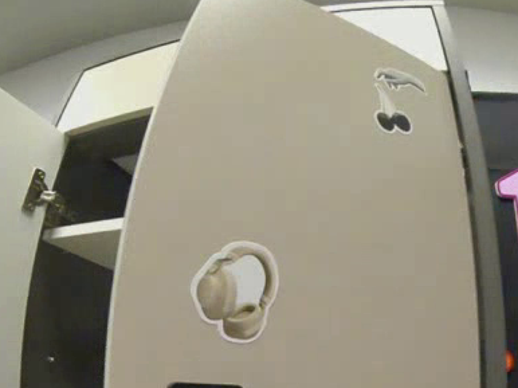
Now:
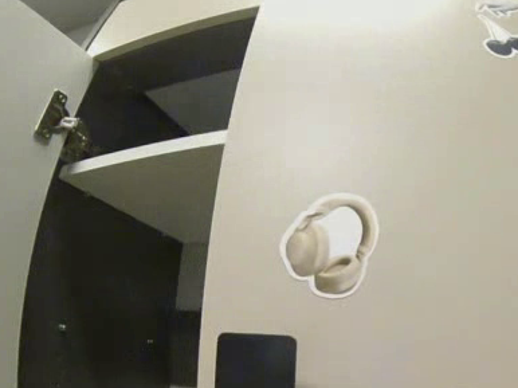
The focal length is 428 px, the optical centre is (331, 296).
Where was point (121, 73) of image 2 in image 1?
[88, 147]
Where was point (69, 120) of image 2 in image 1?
[48, 193]
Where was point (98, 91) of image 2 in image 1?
[71, 161]
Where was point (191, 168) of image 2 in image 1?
hidden
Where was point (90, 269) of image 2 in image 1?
[71, 312]
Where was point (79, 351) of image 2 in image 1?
[65, 377]
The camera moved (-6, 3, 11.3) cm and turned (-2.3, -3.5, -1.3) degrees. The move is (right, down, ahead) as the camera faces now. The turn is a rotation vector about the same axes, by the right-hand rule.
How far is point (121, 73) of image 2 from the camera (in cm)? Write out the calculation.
In image 1: (88, 147)
Lens distortion: too large to triangulate
Depth ~ 39.7 cm
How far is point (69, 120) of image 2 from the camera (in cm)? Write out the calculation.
In image 1: (48, 193)
Lens distortion: too large to triangulate
Depth ~ 33.6 cm
